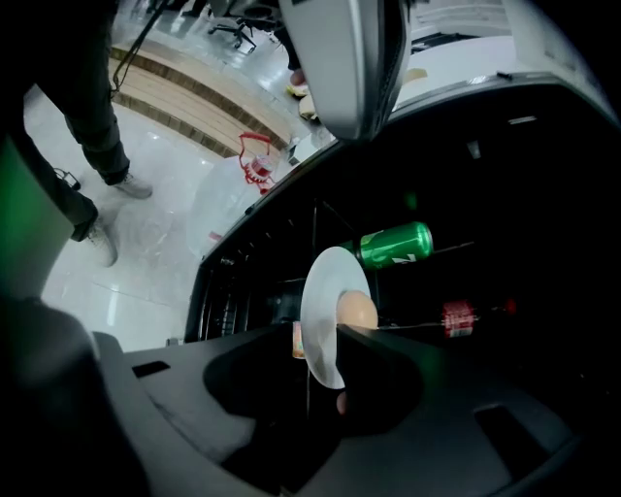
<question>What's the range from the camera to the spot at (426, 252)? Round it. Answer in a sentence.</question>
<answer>The spot at (426, 252) lies at roughly 0.18 m from the camera.</answer>
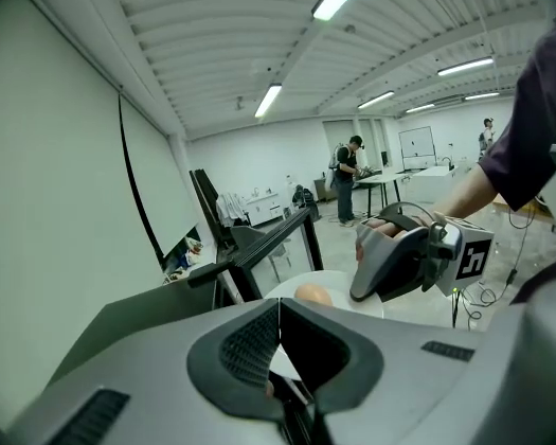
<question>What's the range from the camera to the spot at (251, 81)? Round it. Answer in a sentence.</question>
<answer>The spot at (251, 81) lies at roughly 2.15 m from the camera.</answer>
